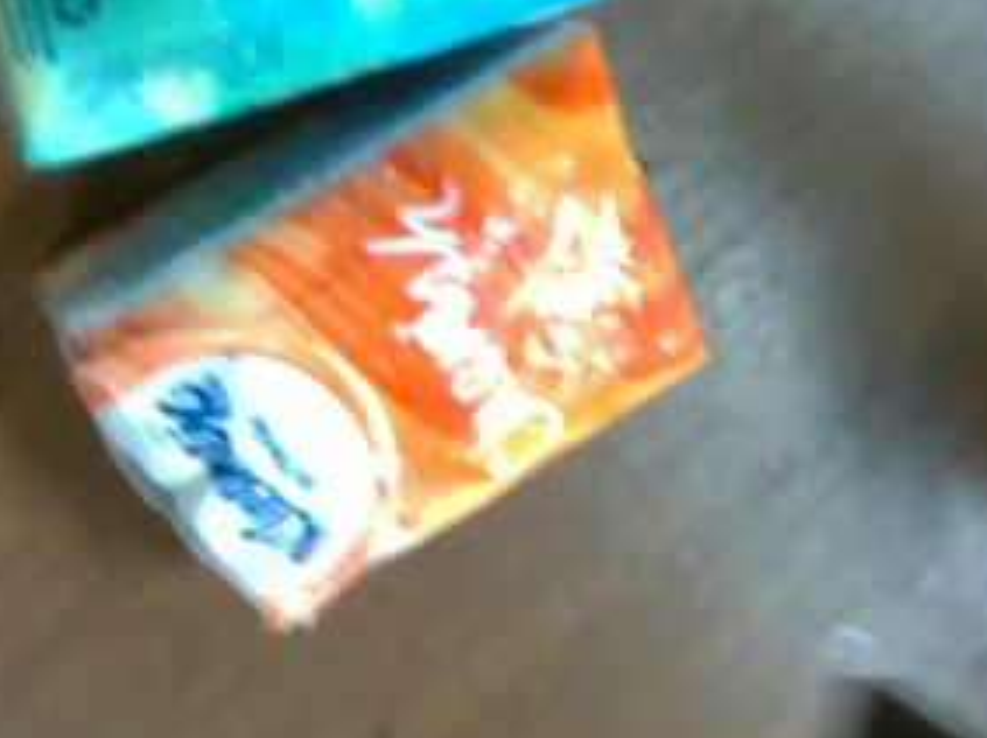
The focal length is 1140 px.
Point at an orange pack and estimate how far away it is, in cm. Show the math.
Location: (386, 313)
Endpoints: (129, 473), (643, 180)
Apparent size = sqrt((643 - 129)**2 + (473 - 180)**2) = 592 px
Actual size ~ 7.4 cm
Distance = focal length * actual size / apparent size = 1140 * 7.4 / 592 = 14.2 cm
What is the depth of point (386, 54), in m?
0.13
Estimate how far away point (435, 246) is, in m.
0.14
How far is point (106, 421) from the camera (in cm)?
13.3
